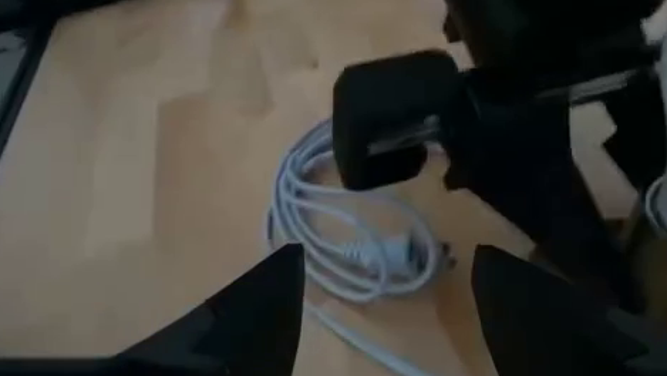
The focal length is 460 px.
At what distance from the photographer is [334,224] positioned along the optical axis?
24.5 centimetres

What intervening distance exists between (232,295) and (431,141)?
0.108m

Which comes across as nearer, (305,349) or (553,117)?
(553,117)

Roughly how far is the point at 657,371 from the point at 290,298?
2.29 inches

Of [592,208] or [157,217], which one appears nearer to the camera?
[592,208]

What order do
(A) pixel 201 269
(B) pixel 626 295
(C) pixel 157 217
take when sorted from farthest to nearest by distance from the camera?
(C) pixel 157 217
(A) pixel 201 269
(B) pixel 626 295

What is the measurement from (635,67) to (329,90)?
20.1 centimetres

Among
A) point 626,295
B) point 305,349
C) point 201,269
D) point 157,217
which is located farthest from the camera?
point 157,217

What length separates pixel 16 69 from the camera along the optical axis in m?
0.430

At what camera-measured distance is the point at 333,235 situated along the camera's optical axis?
0.787 feet

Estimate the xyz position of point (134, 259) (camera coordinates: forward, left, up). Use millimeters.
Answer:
(253, 107, -39)

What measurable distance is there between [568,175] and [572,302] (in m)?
0.092

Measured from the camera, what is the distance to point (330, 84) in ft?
1.093

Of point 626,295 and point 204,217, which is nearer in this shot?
point 626,295

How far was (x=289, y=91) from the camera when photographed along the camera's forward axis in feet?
1.102

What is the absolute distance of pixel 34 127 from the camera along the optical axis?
1.183 feet

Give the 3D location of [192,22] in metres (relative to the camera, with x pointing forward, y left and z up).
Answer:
(0.440, 0.133, 0.157)

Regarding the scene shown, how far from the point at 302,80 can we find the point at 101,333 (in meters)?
0.210

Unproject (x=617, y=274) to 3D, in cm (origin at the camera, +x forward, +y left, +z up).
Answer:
(14.4, -9.1, -2.7)

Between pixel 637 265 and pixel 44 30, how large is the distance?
0.554 m

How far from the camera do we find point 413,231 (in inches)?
9.17

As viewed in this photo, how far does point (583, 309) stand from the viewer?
0.071 meters

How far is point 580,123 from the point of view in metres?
0.261
